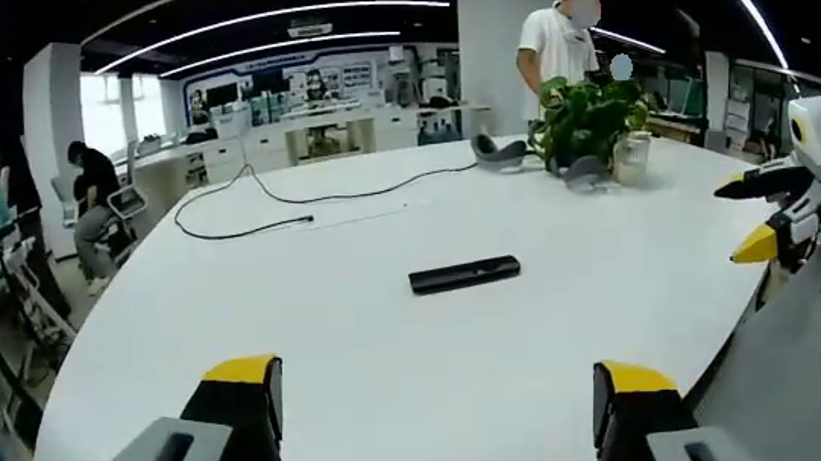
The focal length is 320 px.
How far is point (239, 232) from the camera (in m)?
0.586
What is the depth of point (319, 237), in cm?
56.1
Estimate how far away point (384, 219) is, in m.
0.627
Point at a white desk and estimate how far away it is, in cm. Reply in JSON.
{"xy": [395, 390], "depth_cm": 26.1}
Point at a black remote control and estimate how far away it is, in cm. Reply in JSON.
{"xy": [465, 273], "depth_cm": 42.3}
